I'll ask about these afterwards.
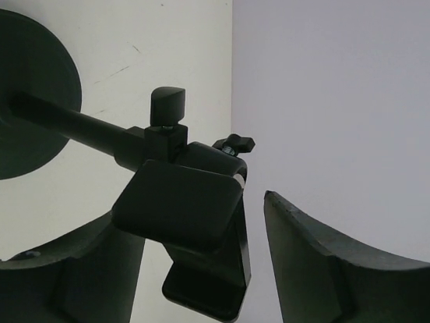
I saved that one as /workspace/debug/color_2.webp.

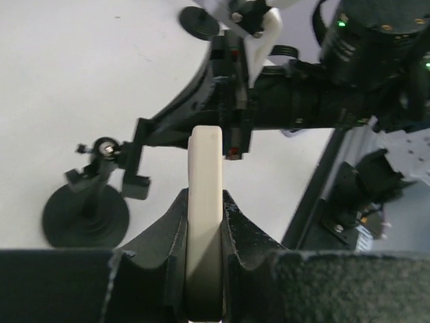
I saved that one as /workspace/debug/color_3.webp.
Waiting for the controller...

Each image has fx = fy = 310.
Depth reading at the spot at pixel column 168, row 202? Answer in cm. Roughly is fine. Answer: Roughly 48 cm from the viewpoint.
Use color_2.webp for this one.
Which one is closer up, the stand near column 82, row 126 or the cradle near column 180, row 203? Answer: The closer one is the cradle.
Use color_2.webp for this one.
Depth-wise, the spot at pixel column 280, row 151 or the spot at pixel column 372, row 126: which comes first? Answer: It's the spot at pixel column 372, row 126.
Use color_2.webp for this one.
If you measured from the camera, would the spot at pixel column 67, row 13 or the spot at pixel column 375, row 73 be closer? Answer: The closer one is the spot at pixel column 67, row 13.
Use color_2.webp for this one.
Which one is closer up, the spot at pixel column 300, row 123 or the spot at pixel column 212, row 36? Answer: The spot at pixel column 212, row 36 sits closer.
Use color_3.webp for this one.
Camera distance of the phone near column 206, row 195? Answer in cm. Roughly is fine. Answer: Roughly 11 cm.
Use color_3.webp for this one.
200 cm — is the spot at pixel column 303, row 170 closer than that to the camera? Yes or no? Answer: Yes
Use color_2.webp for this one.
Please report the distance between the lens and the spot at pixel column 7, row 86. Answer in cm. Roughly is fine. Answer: It's roughly 20 cm from the lens.
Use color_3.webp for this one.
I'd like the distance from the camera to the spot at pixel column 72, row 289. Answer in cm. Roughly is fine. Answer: It's 3 cm away.
